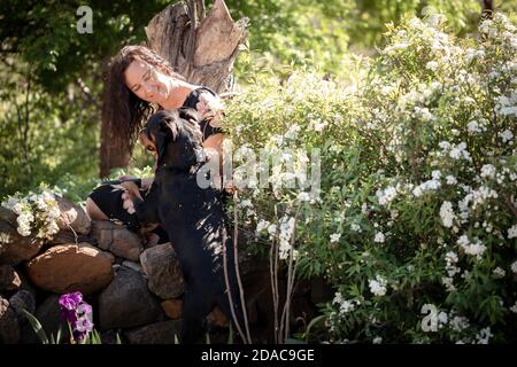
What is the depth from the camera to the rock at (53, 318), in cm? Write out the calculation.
Edges: (50, 295), (63, 342)
Actual size across the view ≈ 28.2 cm
Apparent size = √((63 − 50)² + (342 − 295)²) = 49 px
Focal length ≈ 750 px
Distance = focal length × actual size / apparent size = 750 × 28.2 / 49 = 431.6 cm
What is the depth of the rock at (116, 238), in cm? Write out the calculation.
Edges: (91, 224), (143, 250)
Actual size across the view ≈ 36.4 cm
Apparent size = √((143 − 91)² + (250 − 224)²) = 58 px
Distance = focal length × actual size / apparent size = 750 × 36.4 / 58 = 470.7 cm
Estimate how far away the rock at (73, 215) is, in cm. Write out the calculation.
Edges: (56, 195), (87, 234)
Actual size across the view ≈ 30.4 cm
Apparent size = √((87 − 56)² + (234 − 195)²) = 50 px
Distance = focal length × actual size / apparent size = 750 × 30.4 / 50 = 456.0 cm
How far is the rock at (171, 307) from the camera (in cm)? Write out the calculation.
Edges: (161, 306), (182, 306)
Actual size across the view ≈ 12.4 cm
Apparent size = 182 − 161 = 21 px
Distance = focal length × actual size / apparent size = 750 × 12.4 / 21 = 442.9 cm
